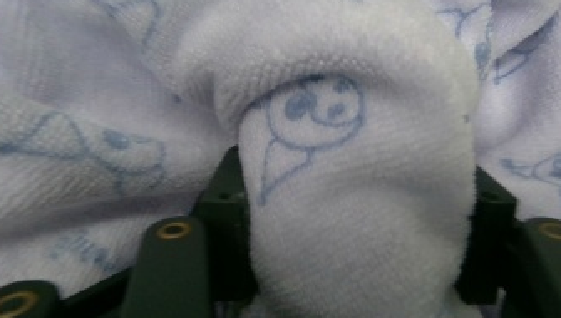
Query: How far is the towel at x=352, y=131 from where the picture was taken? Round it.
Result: 7 centimetres
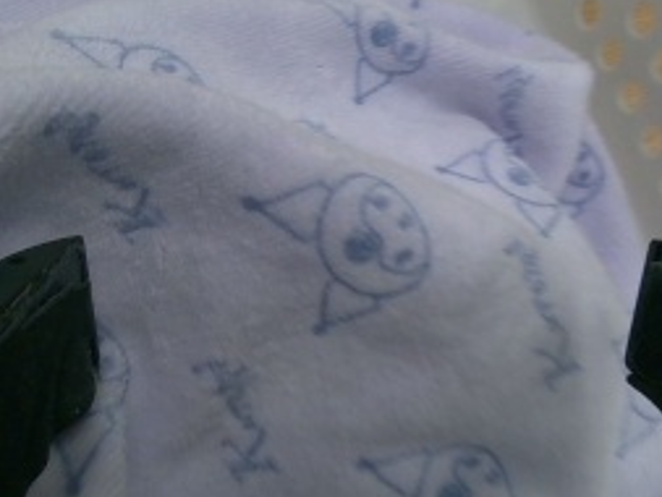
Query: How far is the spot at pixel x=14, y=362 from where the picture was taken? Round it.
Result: 7 centimetres
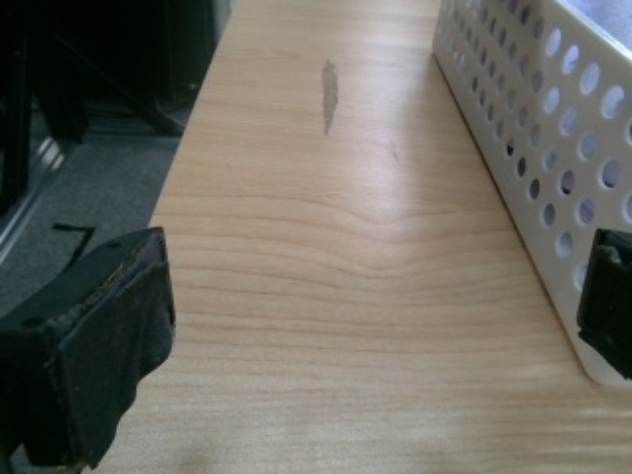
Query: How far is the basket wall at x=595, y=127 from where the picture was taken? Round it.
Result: 13 centimetres
